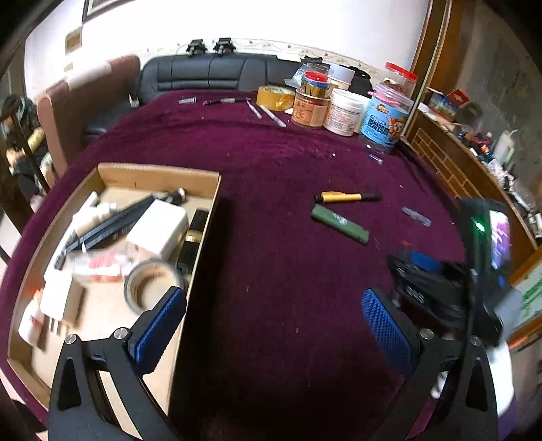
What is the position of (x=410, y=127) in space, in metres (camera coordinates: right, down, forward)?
(0.977, -0.718, 1.103)

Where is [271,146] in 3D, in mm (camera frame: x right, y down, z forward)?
(-1, -149, 355)

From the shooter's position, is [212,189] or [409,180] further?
[409,180]

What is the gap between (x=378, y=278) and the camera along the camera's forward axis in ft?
0.701

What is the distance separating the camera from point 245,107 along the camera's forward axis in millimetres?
476

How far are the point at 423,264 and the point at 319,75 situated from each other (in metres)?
0.419

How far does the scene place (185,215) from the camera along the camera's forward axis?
196 mm

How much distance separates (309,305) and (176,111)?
1.673 feet

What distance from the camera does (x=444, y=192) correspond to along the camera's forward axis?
35.0cm

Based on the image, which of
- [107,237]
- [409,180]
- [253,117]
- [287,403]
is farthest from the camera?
[253,117]

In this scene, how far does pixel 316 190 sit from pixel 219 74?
130.3cm

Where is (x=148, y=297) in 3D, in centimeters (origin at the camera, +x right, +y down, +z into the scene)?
(-11.3, 6.3, 15.8)

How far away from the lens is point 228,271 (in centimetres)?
19.4

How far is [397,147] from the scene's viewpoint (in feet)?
1.461

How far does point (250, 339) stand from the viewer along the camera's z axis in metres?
0.156

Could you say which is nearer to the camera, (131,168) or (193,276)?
(193,276)

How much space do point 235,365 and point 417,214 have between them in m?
0.346

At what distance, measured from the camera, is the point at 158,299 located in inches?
6.28

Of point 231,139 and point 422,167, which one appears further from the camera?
point 422,167

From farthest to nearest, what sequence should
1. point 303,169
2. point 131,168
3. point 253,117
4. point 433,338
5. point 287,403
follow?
point 253,117 → point 303,169 → point 131,168 → point 287,403 → point 433,338

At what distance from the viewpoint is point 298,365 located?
5.78 inches

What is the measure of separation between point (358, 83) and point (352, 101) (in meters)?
1.173

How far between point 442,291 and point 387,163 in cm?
36.3
